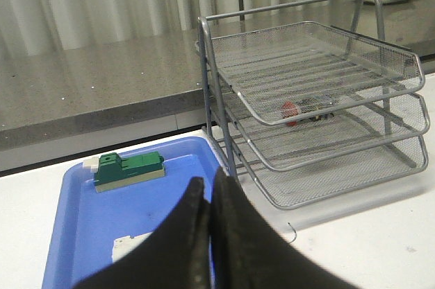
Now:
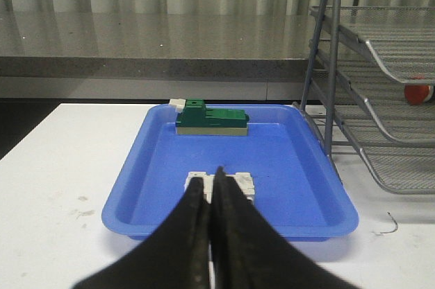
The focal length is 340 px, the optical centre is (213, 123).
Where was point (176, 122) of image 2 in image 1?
[95, 181]
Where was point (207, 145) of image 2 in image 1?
[129, 196]
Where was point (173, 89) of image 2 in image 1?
[86, 141]
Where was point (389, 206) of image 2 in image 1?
[288, 217]
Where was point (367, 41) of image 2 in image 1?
[238, 93]
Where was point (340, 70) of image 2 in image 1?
[227, 109]
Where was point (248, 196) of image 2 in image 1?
hidden
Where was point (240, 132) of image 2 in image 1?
[157, 174]
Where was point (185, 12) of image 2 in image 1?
[82, 44]
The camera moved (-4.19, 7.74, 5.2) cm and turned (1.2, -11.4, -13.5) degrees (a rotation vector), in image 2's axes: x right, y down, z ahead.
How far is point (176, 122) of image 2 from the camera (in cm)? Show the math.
Match in image 1: (95, 181)
Lens distortion: small
Without the rotation = (95, 181) rotated by (-1.2, 11.4, 13.5) degrees = (156, 165)
Disparity in y = 165 - 122 = 43 px
Pixels from centre = 165 - 123 = 42 px
Depth = (focal length * move down - pixels from centre * move ahead) / disparity = (340 * 7.74 - 42 * 5.2) / 43 = (2631.6 - 218.4) / 43 = 2413.2 / 43 = 56.1 cm
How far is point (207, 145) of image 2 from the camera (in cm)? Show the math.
Match in image 1: (129, 196)
Lens distortion: small
Without the rotation = (129, 196) rotated by (-1.2, 11.4, 13.5) degrees = (183, 188)
Disparity in y = 188 - 145 = 43 px
Pixels from centre = 188 - 123 = 65 px
Depth = (focal length * move down - pixels from centre * move ahead) / disparity = (340 * 7.74 - 65 * 5.2) / 43 = (2631.6 - 338) / 43 = 2293.6 / 43 = 53.3 cm
